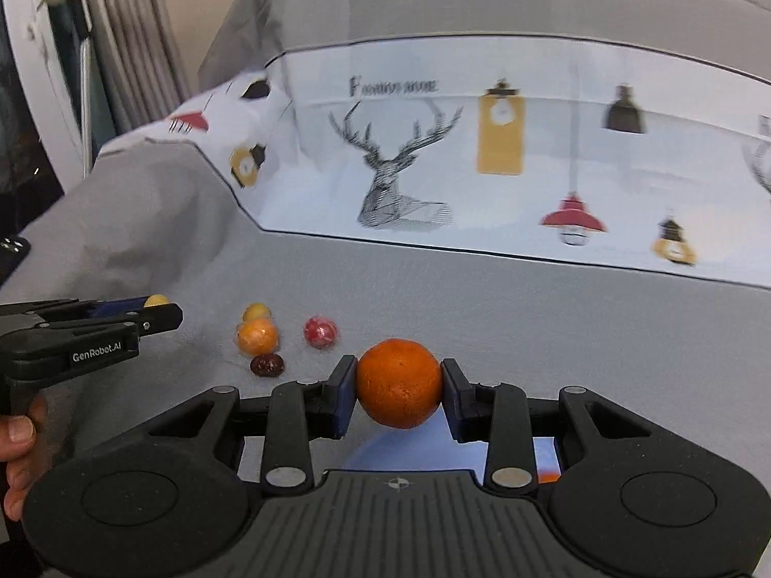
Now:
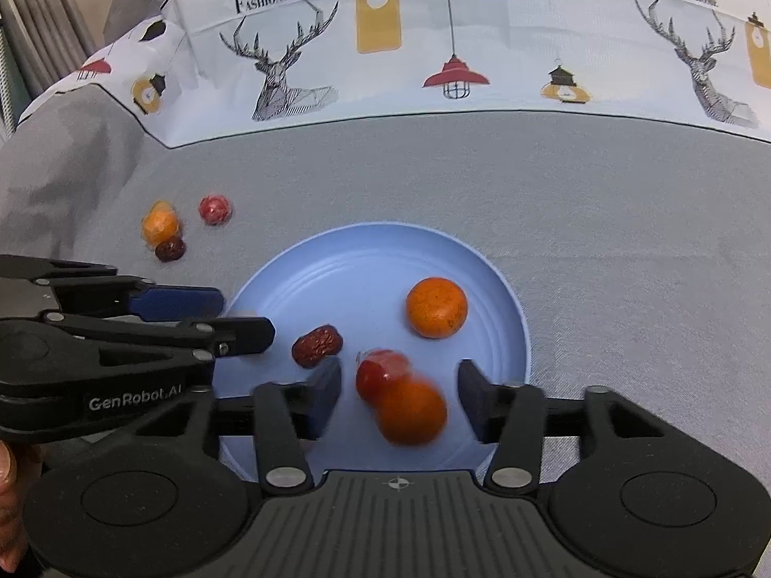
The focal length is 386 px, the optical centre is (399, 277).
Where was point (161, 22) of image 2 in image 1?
[265, 82]
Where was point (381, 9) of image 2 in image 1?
[505, 126]
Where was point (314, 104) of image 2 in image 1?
[425, 220]
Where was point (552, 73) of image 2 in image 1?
[663, 225]
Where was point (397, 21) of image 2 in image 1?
[520, 144]
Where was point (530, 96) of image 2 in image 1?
[642, 252]
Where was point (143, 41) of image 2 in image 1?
[244, 100]
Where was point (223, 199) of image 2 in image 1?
[332, 326]
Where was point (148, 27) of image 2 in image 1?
[250, 85]
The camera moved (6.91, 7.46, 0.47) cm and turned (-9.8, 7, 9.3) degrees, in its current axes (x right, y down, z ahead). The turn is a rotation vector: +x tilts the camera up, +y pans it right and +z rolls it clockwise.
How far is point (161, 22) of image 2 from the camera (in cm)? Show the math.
Match in image 1: (265, 82)
Lens distortion: too large to triangulate
Depth: about 46.3 cm
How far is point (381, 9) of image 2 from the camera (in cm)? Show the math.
Match in image 1: (505, 126)
Lens distortion: too large to triangulate
Depth: about 43.2 cm
